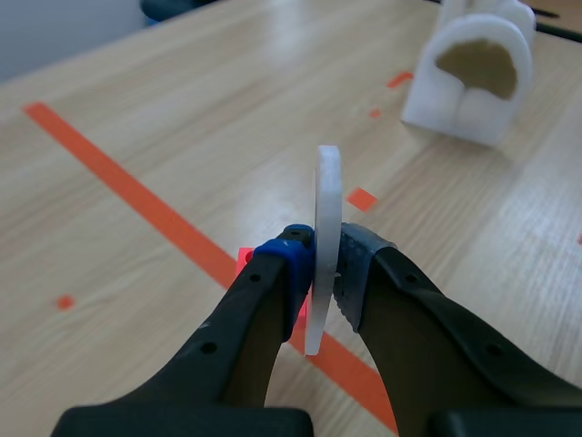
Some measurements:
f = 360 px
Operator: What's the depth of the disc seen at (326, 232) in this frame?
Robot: 110 millimetres
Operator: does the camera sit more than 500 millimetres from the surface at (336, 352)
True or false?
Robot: false
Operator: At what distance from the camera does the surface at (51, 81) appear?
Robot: 384 millimetres
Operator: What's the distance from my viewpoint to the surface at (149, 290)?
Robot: 229 millimetres
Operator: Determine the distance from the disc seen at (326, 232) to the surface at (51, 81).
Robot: 419 millimetres
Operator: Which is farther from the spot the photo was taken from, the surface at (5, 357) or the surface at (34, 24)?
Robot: the surface at (34, 24)
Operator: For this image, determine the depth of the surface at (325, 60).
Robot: 419 millimetres
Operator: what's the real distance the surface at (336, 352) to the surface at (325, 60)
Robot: 343 millimetres
